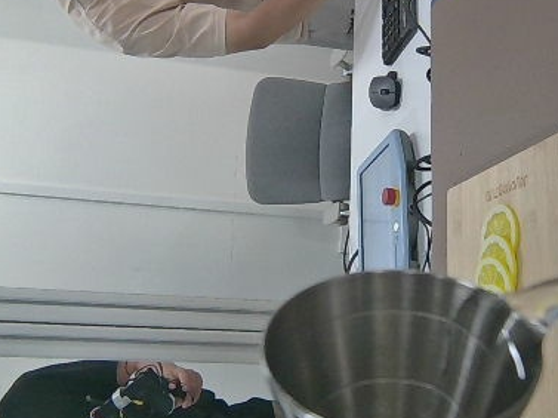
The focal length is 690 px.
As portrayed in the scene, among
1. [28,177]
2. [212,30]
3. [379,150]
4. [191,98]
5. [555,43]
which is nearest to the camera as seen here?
[555,43]

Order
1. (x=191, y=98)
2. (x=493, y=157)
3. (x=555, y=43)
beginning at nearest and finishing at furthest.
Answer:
(x=555, y=43), (x=493, y=157), (x=191, y=98)

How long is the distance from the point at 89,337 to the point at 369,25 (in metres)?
1.003

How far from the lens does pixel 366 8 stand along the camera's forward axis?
4.841ft

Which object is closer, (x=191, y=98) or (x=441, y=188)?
(x=441, y=188)

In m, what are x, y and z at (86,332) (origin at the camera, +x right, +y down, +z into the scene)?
(-0.174, 0.112, 0.648)

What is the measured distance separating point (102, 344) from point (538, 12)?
486 millimetres

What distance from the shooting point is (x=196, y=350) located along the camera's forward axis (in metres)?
0.666

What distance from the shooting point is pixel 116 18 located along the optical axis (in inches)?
58.19

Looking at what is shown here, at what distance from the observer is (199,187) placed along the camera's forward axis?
8.724ft

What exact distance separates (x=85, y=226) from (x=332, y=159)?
0.969m

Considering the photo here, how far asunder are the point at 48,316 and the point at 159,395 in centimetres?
66.3

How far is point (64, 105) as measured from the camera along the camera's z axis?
8.608 ft

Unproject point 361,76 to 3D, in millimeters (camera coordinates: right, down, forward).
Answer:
(177, -283, 1456)

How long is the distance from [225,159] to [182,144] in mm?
171

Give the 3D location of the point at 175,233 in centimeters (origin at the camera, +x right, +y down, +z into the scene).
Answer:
(-38.3, 9.0, 261.2)

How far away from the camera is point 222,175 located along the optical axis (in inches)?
105.73

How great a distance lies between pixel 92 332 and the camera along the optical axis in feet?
2.130

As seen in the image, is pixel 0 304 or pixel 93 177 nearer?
pixel 0 304

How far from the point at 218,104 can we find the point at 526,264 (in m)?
2.302

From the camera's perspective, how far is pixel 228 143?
2.714 metres

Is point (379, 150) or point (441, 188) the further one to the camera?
point (379, 150)

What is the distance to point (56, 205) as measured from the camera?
255.2cm
